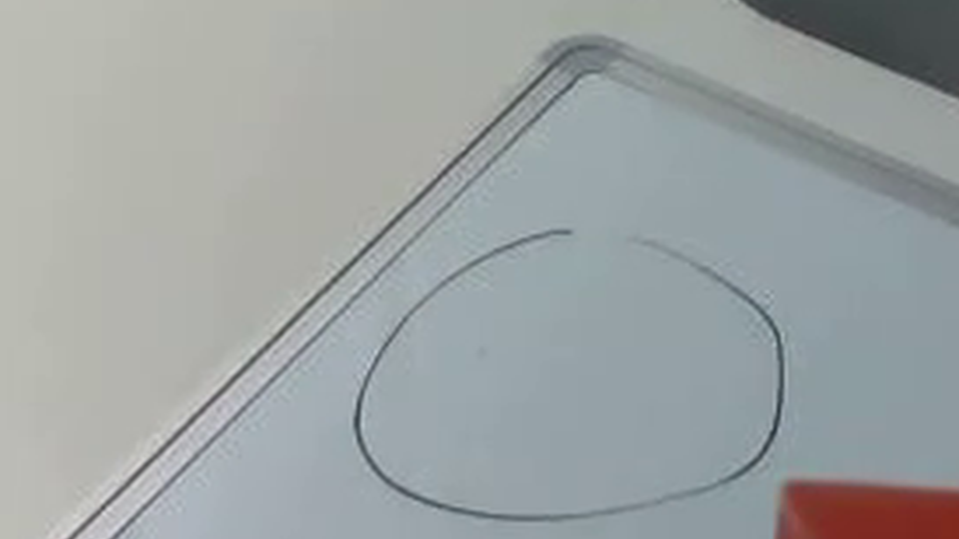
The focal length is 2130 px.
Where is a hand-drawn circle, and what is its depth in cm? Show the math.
Position in the image: (565, 372)
Opposite edges: (369, 374), (782, 374)
Span in pixels = 782 - 369 = 413 px
Real span ~ 13.0 cm
Depth = focal length * real span / span in pixels = 2130 * 13.0 / 413 = 67.0 cm
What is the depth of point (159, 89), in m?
0.784
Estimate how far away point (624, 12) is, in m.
0.805
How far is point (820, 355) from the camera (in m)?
0.676
